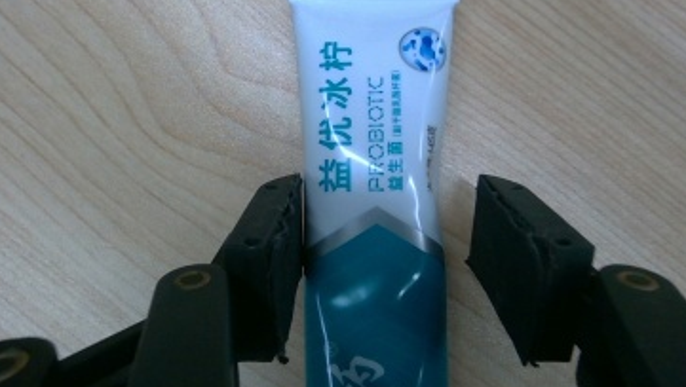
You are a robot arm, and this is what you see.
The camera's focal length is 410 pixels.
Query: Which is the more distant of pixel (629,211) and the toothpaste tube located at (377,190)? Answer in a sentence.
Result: It's pixel (629,211).
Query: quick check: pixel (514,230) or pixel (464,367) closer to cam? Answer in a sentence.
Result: Pixel (514,230) sits closer.
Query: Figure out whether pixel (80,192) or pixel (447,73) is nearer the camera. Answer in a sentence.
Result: Pixel (447,73) is closer to the camera.
